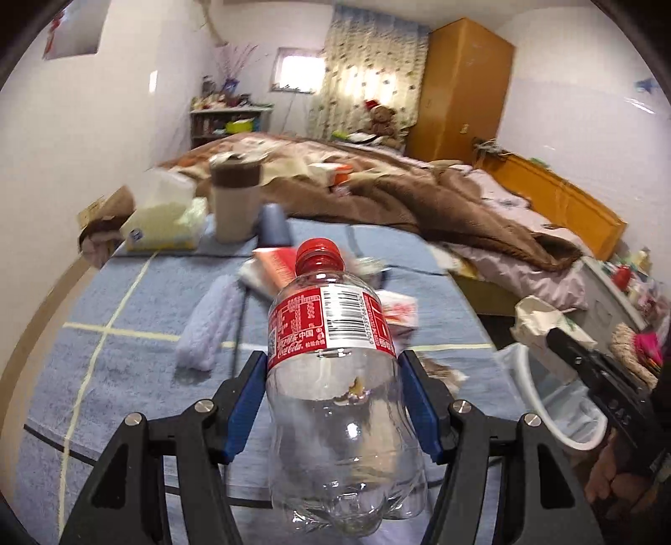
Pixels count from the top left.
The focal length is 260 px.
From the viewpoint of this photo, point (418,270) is 41.4 cm away.
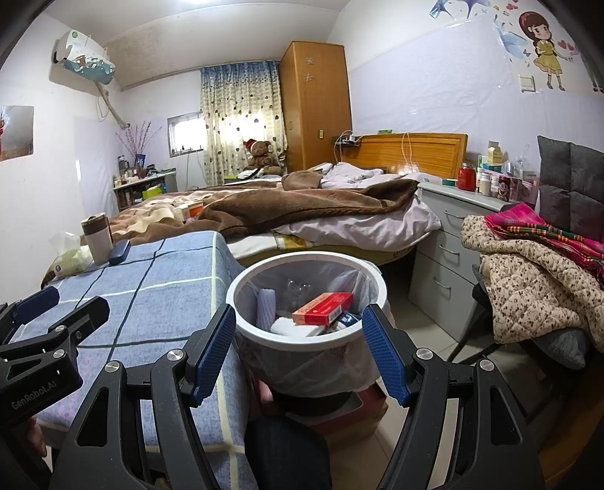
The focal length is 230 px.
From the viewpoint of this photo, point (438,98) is 99.8 cm away.
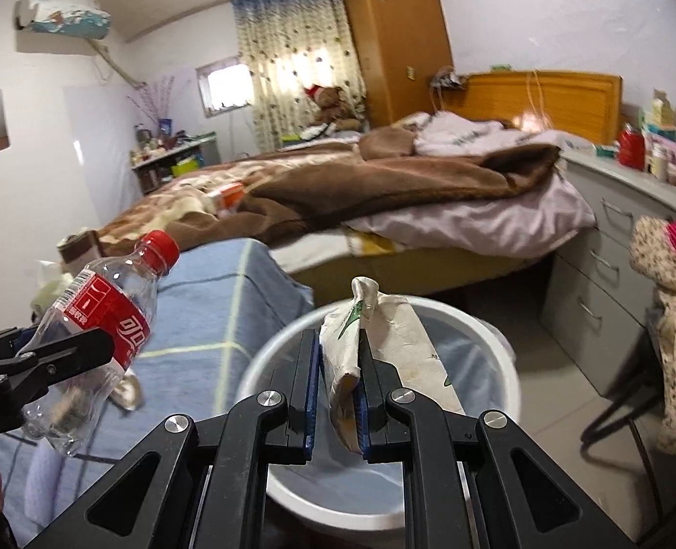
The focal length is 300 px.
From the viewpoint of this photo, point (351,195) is 71.3 cm away.
